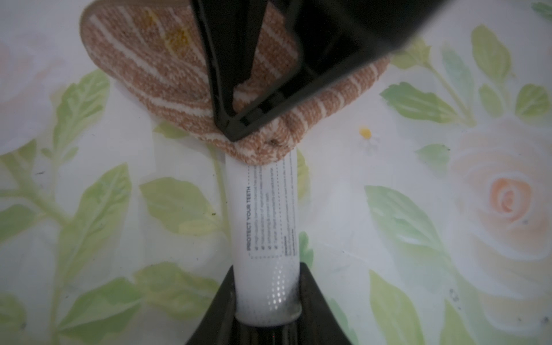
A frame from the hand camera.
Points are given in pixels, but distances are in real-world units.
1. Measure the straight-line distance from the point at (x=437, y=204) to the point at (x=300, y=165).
about 8.5 centimetres
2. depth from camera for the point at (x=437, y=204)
about 11.5 centimetres
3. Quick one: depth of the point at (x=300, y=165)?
about 11.7 centimetres
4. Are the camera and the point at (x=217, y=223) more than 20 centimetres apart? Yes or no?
no
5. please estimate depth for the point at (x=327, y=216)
about 11.0 centimetres
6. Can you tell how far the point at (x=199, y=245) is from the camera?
about 10.1 centimetres
